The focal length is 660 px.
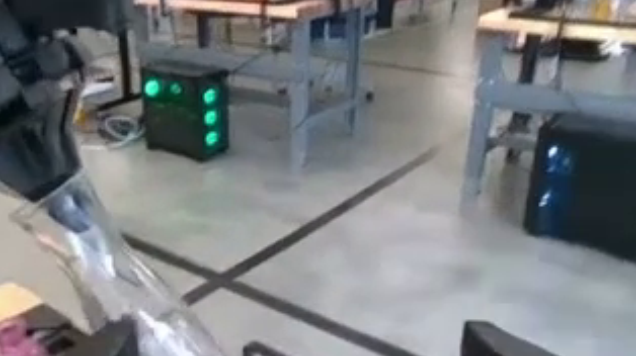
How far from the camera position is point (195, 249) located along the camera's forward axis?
9.127 feet

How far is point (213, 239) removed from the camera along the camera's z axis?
286.6 cm

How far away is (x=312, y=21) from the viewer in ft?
12.036

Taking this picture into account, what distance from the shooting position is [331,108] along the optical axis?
403.5 cm

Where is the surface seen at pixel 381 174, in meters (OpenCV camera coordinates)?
(0.324, -0.011, 3.589)

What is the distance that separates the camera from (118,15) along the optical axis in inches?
12.94

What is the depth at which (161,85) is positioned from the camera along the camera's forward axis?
370.3 cm

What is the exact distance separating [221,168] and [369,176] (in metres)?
0.807

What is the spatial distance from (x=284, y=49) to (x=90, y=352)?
3.797 m

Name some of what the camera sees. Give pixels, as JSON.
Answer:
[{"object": "vase", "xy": [126, 296]}]

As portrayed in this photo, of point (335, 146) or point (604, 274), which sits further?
point (335, 146)

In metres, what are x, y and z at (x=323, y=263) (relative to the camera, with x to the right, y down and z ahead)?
(0.012, 0.353, 2.690)

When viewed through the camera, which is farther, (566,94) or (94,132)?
(94,132)

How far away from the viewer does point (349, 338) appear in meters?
2.208

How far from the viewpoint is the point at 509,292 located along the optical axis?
2502 mm

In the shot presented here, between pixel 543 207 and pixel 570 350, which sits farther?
pixel 543 207

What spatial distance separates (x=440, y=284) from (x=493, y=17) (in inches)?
49.09

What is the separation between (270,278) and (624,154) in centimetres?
144.5
